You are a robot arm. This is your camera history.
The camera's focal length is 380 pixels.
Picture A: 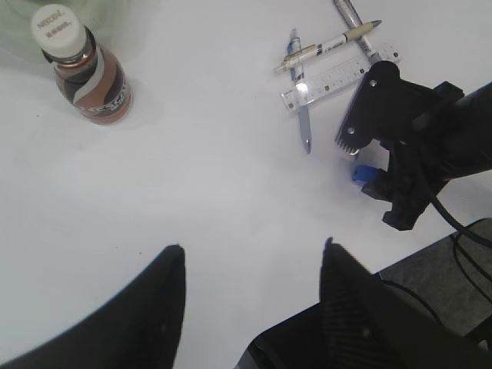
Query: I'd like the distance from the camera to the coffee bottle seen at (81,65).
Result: 28.1 cm
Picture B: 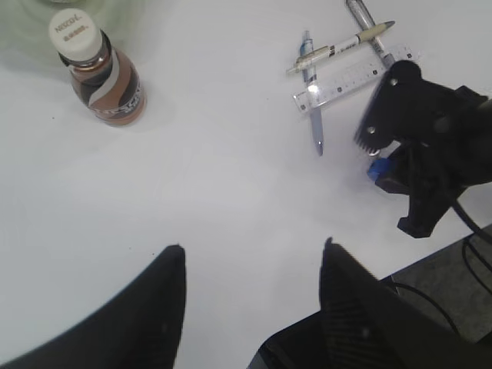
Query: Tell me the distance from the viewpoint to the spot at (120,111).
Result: 36.0 cm
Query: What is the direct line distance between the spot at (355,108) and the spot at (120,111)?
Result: 26.5 cm
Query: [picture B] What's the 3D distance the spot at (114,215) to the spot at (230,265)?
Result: 13.6 cm
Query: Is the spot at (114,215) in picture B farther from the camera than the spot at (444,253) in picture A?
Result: no
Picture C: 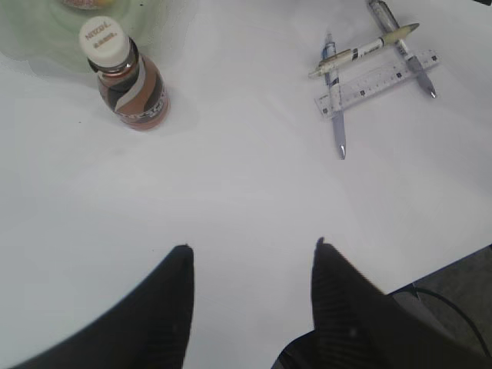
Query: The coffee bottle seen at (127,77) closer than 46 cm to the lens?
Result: yes
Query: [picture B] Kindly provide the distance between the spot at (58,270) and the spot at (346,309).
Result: 37.4 cm
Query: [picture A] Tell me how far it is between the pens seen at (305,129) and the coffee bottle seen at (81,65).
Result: 24.7 cm
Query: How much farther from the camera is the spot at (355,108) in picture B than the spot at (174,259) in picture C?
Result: 34.6 cm
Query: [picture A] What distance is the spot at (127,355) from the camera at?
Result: 6.6 cm
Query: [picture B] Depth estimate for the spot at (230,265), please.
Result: 41.4 cm
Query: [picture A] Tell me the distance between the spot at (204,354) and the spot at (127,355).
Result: 37.3 cm
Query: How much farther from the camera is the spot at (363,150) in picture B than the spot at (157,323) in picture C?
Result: 37.1 cm
